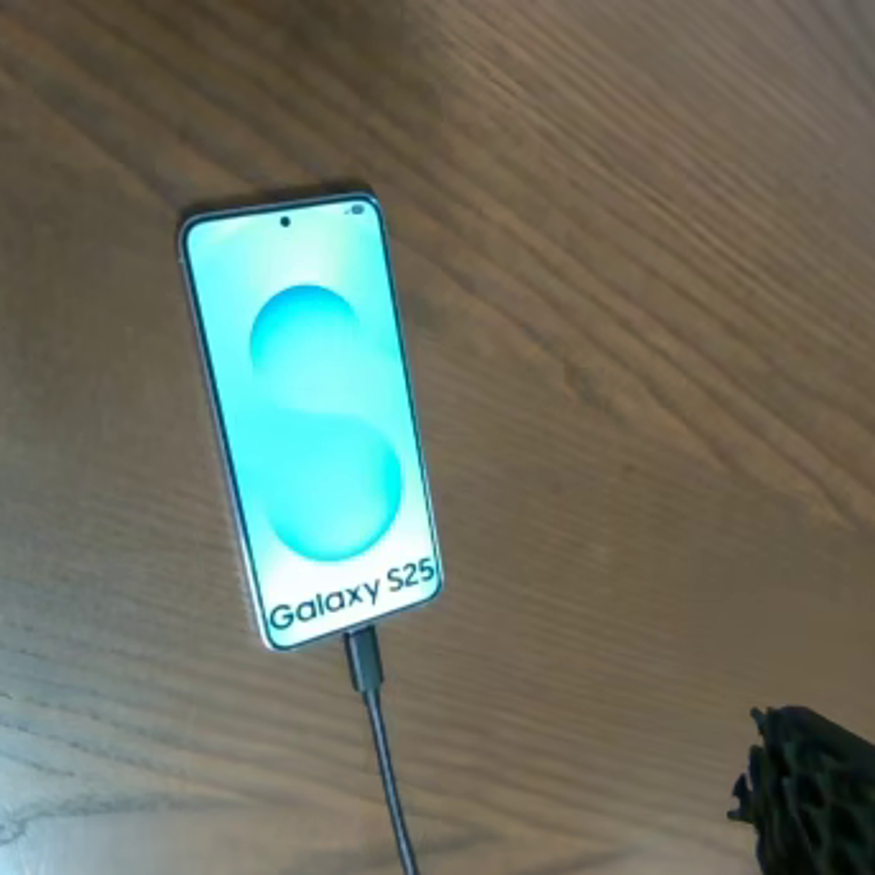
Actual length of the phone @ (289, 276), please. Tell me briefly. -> About 144 millimetres.
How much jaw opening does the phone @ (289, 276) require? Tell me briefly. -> About 69 millimetres.
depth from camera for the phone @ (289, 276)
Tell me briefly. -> Approximately 268 millimetres.
